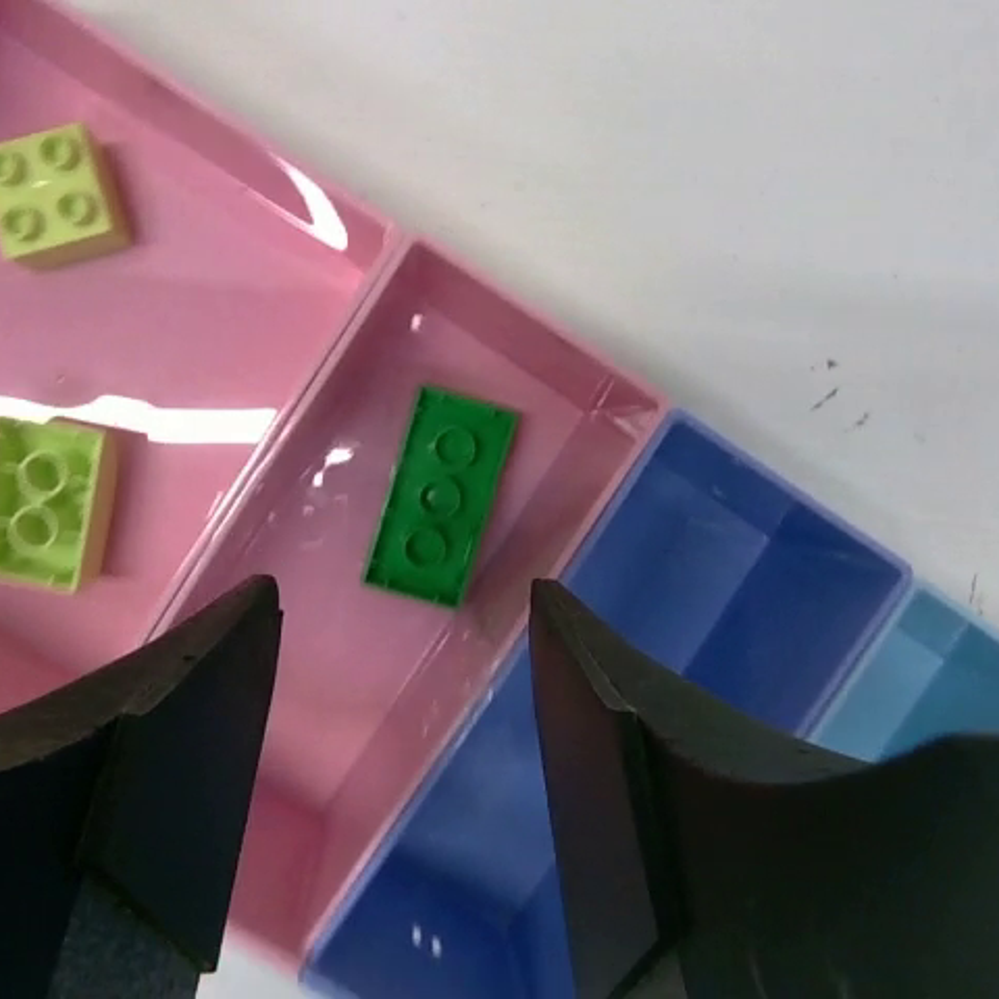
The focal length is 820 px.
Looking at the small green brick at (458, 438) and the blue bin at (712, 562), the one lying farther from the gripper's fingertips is the blue bin.
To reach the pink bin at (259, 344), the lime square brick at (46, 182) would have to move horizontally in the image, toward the right.
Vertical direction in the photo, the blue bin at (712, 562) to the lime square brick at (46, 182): up.
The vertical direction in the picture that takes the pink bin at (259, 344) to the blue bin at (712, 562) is down.
